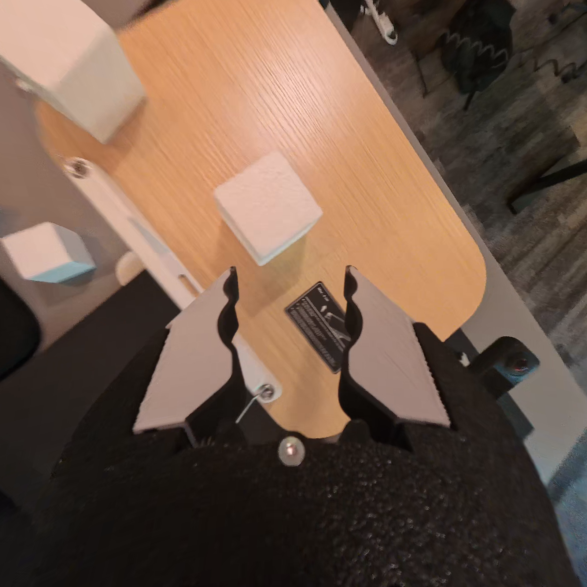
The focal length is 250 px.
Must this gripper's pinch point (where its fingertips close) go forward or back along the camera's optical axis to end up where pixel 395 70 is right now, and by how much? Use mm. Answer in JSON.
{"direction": "forward", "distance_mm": 1200}

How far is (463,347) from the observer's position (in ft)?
1.462

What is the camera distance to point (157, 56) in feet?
0.593

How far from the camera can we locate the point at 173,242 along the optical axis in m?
0.184

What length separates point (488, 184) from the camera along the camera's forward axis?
145.8 centimetres

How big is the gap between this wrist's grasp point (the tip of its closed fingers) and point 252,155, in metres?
0.108

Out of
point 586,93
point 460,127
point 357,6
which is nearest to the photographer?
point 357,6

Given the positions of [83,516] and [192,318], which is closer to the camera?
[83,516]

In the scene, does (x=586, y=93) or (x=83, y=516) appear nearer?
(x=83, y=516)

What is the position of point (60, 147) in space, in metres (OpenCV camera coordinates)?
(-0.162, -0.102, 0.172)

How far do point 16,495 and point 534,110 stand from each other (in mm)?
2624

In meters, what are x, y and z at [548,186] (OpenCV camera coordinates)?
(1.610, -0.674, 1.554)

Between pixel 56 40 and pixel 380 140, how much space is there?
0.214 m

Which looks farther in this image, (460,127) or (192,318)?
(460,127)

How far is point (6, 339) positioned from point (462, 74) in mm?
2065

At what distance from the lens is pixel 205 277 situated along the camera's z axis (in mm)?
189

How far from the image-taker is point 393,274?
0.700 feet

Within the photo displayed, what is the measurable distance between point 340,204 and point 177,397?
0.610 ft

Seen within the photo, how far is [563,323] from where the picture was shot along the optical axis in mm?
1531

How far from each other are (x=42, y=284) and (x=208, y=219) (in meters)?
0.286

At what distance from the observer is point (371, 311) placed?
3.89 inches

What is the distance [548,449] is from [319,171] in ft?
2.211

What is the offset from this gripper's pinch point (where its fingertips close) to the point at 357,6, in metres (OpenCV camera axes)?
(0.321, -1.417, 1.075)

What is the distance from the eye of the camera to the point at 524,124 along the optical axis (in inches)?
60.30

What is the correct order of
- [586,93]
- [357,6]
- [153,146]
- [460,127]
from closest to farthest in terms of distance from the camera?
[153,146] < [357,6] < [460,127] < [586,93]

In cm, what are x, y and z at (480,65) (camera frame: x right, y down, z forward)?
(98.5, -120.5, 130.0)

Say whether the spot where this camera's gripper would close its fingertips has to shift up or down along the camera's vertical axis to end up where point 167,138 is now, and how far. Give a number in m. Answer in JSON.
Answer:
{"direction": "up", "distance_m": 0.101}
